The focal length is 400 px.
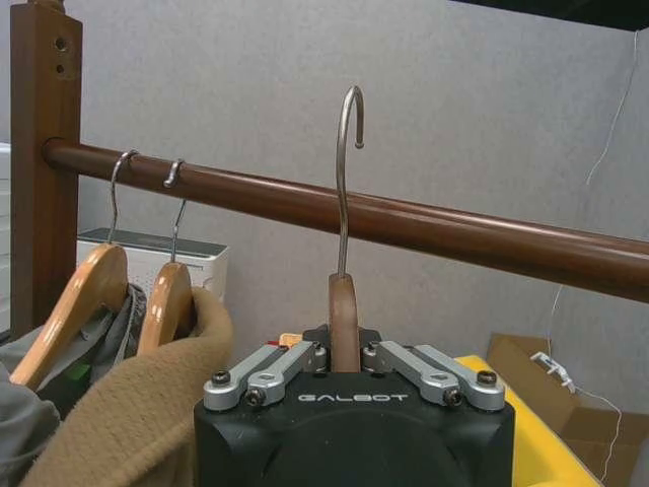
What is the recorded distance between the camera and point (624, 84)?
1.71m

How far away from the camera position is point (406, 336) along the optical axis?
1924 mm

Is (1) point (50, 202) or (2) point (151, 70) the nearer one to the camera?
(1) point (50, 202)

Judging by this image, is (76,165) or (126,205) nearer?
(76,165)

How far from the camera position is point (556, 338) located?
1904 mm

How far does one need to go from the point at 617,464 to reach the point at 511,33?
1.72 meters

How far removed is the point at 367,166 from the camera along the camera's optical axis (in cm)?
177.1

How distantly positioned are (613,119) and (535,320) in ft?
3.19

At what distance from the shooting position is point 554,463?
1.09 metres

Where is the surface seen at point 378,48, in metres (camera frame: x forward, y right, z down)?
(1.674, 0.249, -0.841)

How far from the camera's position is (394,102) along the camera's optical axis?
1719 millimetres

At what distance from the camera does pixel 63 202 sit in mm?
332

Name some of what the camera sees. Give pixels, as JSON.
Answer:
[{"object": "crossbar", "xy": [426, 231]}]

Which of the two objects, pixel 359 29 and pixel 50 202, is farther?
pixel 359 29

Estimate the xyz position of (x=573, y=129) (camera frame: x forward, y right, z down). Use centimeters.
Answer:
(175.7, 113.1, -52.4)

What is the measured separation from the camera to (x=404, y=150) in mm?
1761

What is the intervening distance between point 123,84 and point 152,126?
0.21m

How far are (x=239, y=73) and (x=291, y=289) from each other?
0.98 meters
